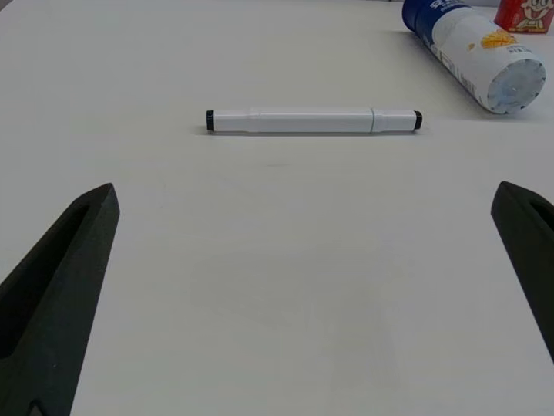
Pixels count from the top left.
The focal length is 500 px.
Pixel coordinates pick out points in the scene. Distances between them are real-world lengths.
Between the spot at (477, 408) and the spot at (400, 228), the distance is 0.107 meters.
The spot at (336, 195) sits 0.295 meters from the camera.
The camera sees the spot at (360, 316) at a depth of 0.226 meters.
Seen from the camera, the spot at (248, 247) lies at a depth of 0.256 meters.
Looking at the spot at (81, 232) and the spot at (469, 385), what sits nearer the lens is the spot at (81, 232).
